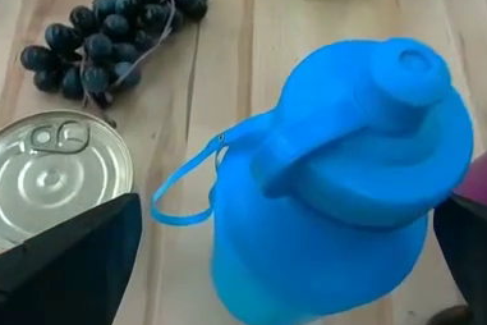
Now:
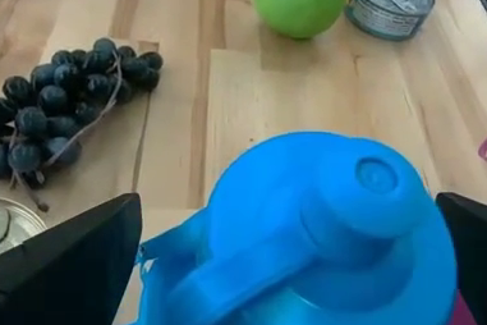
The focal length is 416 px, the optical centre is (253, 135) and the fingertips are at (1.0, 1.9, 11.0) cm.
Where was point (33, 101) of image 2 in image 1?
[97, 30]
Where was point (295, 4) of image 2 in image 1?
out of view
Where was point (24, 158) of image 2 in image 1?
[96, 79]
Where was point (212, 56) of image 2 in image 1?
out of view
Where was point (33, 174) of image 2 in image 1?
[102, 95]
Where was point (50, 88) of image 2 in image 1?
[113, 17]
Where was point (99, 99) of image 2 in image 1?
[155, 27]
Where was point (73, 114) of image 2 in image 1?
[133, 41]
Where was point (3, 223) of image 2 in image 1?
[83, 133]
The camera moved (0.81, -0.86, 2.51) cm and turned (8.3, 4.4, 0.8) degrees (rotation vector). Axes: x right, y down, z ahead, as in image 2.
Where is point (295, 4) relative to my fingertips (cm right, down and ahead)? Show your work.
Same point in image 1: out of view, so can't triangulate
Depth ~ 34.0 cm
Right of the camera = (x - centre x) * depth / focal length = (295 - 253) * 34.0 / 416 = 3.4 cm
Down from the camera = (y - centre y) * depth / focal length = (4 - 135) * 34.0 / 416 = -10.7 cm
From the fingertips = (right, down, depth) - fingertips = (3.4, -10.7, 34.0) - (1.0, 1.9, 11.0) = (2.4, -12.6, 23.0) cm
Would the fingertips close on that exact spot? no
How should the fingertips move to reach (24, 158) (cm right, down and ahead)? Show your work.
Same point in image 1: (96, 79)
Lens distortion: small
Corrected for the turn = (96, 79) rotated by (-8.3, -4.4, -0.8) degrees = (59, 141)
Disparity in x = 59 - 24 = 35 px
Pixels from centre = 59 - 253 = -194 px
Depth = (focal length * move right - pixels from centre * move ahead) / disparity = (416 * 0.81 - (-194) * 2.51) / 35 = (336.96 - (-486.94)) / 35 = 823.9 / 35 = 23.5 cm
Right of the camera = (x - centre x) * depth / focal length = (24 - 253) * 23.5 / 416 = -12.9 cm
Down from the camera = (y - centre y) * depth / focal length = (158 - 135) * 23.5 / 416 = 1.3 cm
From the fingertips = (right, down, depth) - fingertips = (-12.9, 1.3, 23.5) - (1.0, 1.9, 11.0) = (-13.9, -0.6, 12.5) cm
Would the fingertips close on that exact spot? no
